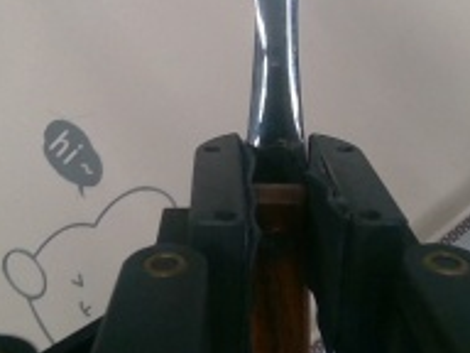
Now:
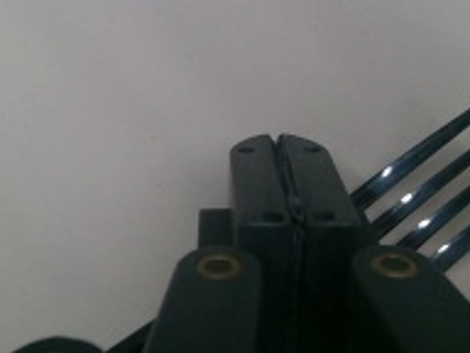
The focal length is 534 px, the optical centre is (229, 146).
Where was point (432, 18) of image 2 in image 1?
[450, 18]
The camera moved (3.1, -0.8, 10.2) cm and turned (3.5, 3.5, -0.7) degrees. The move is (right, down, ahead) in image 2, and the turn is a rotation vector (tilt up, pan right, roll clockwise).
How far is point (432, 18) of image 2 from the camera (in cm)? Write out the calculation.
Same point in image 1: (450, 18)
Lens distortion: small
Corrected for the turn = (450, 18) rotated by (-3.5, -3.5, 0.7) degrees = (412, 57)
Shift in y = 57 - 18 = 39 px
Pixels from centre = 57 - 146 = -89 px
Depth = (focal length * move down - pixels from centre * move ahead) / shift = (534 * (-0.8) - (-89) * 10.2) / 39 = (-427.2 - (-907.8)) / 39 = 480.6 / 39 = 12.3 cm
